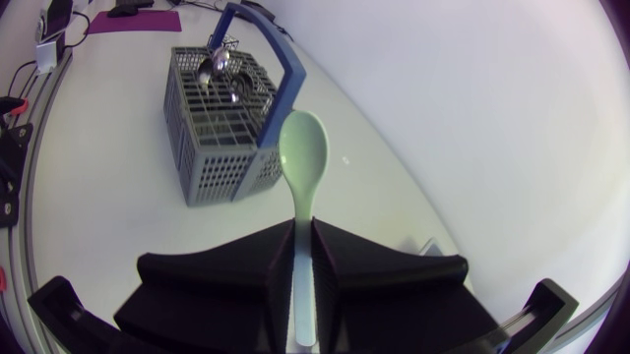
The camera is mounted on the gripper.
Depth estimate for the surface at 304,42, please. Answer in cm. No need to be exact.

Around 91 centimetres.

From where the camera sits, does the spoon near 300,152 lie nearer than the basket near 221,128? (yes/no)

Yes.

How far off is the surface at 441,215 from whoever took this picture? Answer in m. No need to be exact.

Around 0.61 metres.

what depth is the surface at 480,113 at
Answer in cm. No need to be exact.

Around 49 centimetres.

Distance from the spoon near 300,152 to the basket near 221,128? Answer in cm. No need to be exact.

Around 15 centimetres.

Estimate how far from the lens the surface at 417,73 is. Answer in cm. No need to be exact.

Around 60 centimetres.

